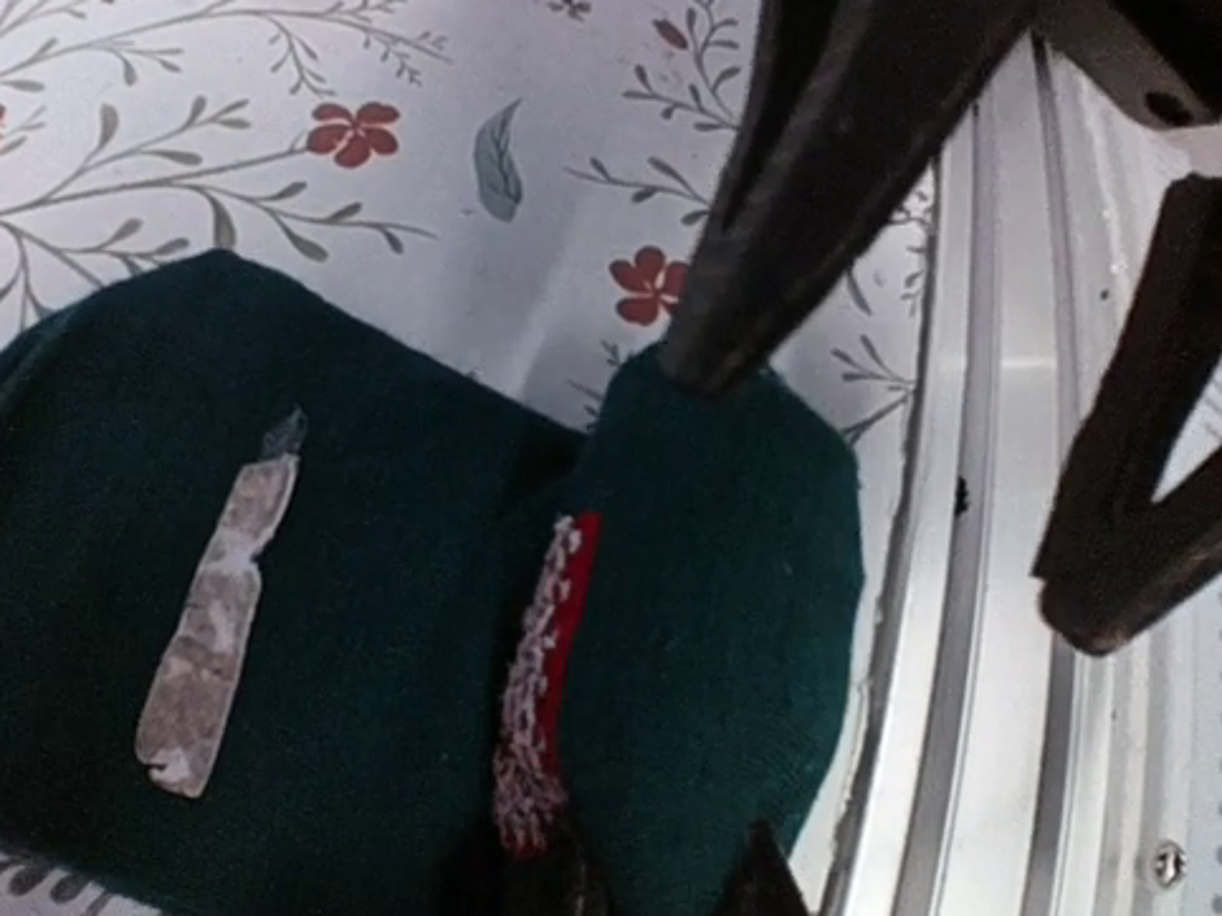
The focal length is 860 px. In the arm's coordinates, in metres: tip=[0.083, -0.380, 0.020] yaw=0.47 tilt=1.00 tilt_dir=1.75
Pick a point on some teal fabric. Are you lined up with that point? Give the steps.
Teal fabric: at (51, 530)
Spot straight below the gripper: (663, 854)
Error right in the picture ≈ -0.079 m
Error up in the picture ≈ 0.031 m
Picture right, in the arm's axes = (cos(yaw), sin(yaw)) = (cos(0.47), sin(0.47)) = (0.892, 0.453)
Picture up, in the arm's axes = (-sin(yaw), cos(yaw)) = (-0.453, 0.892)
Move = error right · picture right + error up · picture up = -0.079 · (0.892, 0.453) + 0.031 · (-0.453, 0.892) = (-0.085, -0.008) m
Target = tip + move = (0.083, -0.380) + (-0.085, -0.008) = (-0.002, -0.388) m
Length of the move = √((-0.085)² + (-0.008)²) = 0.085 m
Lined up (within 0.02 m)? 0.085 ≥ 0.02, so no
